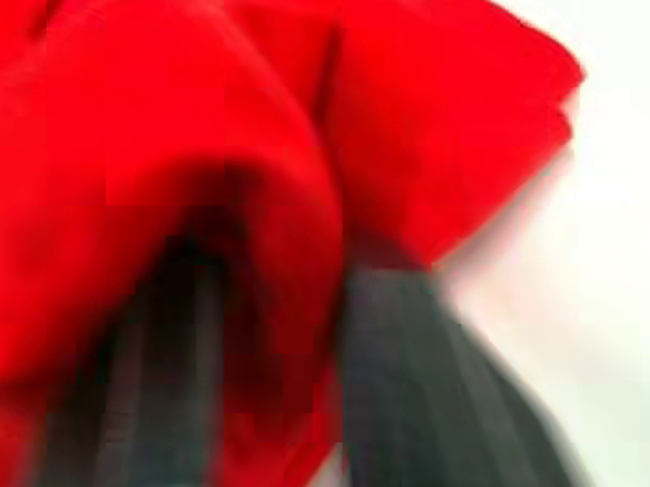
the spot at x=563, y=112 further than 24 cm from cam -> no
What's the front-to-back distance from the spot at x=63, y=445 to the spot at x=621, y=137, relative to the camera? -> 4 cm
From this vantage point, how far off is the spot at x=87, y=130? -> 6 cm
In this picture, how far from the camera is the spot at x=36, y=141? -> 6 cm
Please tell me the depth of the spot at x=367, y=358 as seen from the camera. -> 7 cm
